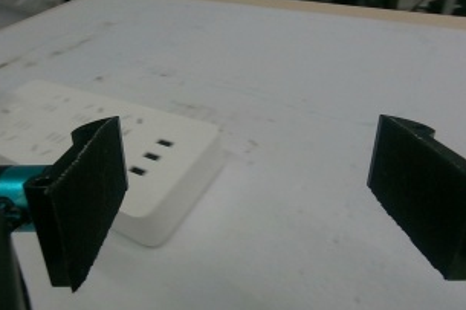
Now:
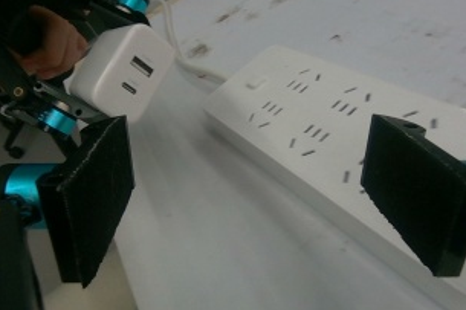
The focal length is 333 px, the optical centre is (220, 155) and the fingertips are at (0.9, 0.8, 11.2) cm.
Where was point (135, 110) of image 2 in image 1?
out of view
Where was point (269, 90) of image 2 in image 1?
[23, 112]
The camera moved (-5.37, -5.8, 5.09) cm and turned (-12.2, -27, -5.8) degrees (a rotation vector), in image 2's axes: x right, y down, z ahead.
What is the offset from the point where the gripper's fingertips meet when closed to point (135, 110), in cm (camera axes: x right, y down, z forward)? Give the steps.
In image 1: out of view, so can't triangulate
Depth: about 16.5 cm
Right of the camera = (x - centre x) * depth / focal length = (135 - 220) * 16.5 / 333 = -4.2 cm
Down from the camera = (y - centre y) * depth / focal length = (110 - 155) * 16.5 / 333 = -2.2 cm
From the fingertips = (right, down, depth) - fingertips = (-4.2, -2.2, 16.5) - (0.9, 0.8, 11.2) = (-5.1, -3.0, 5.3) cm
Between the fingers? no
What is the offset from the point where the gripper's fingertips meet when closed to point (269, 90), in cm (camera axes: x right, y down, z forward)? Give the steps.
In image 1: (23, 112)
Lens distortion: small
Corrected for the turn = (23, 112) rotated by (12.2, 27, 5.8) degrees = (202, 36)
Parallax in x = 202 - 269 = -67 px
Pixels from centre = 202 - 220 = -18 px
Depth = (focal length * move right - pixels from centre * move ahead) / parallax = (333 * (-5.37) - (-18) * 5.09) / (-67) = (-1788.21 - (-91.62)) / (-67) = -1696.59 / (-67) = 25.3 cm
Right of the camera = (x - centre x) * depth / focal length = (269 - 220) * 25.3 / 333 = 3.7 cm
Down from the camera = (y - centre y) * depth / focal length = (90 - 155) * 25.3 / 333 = -4.9 cm
From the fingertips = (right, down, depth) - fingertips = (3.7, -4.9, 25.3) - (0.9, 0.8, 11.2) = (2.8, -5.7, 14.1) cm
Between the fingers? no
